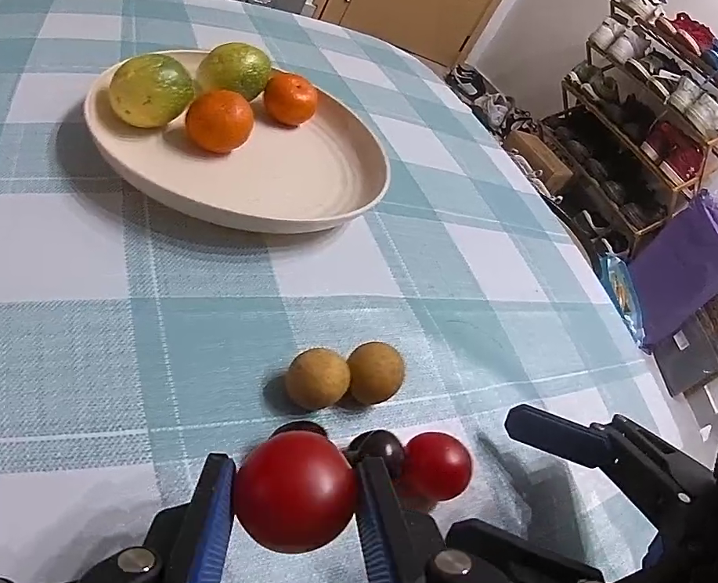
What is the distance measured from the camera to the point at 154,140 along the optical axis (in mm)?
267

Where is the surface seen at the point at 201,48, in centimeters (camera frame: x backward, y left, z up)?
(-39.2, 13.7, 23.1)

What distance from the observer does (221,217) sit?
0.724 ft

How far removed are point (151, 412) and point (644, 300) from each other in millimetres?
1642

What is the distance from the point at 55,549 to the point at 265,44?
1.597 feet

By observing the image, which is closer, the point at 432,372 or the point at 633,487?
the point at 633,487

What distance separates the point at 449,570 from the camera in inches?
2.80

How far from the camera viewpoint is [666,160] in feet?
4.484

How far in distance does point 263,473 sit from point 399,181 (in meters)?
0.298

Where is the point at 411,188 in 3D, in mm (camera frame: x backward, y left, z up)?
(-371, -42, 81)

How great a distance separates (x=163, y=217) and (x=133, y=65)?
99mm

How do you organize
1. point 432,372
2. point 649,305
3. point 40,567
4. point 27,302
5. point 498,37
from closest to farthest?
point 40,567
point 27,302
point 432,372
point 649,305
point 498,37

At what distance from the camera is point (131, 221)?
223 millimetres

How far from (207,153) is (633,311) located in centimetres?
115.9

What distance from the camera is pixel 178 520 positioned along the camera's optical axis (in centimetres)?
8.5

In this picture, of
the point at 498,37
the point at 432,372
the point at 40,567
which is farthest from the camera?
the point at 498,37

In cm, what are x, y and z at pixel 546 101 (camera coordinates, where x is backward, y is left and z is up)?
(-214.5, -95.1, 95.6)

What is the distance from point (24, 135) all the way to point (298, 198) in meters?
0.176

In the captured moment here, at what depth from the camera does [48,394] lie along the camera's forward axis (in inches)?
5.91

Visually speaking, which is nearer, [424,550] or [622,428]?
[424,550]

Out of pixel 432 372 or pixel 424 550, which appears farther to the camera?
pixel 432 372

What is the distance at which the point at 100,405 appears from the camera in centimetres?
15.8

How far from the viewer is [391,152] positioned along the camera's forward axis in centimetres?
39.5
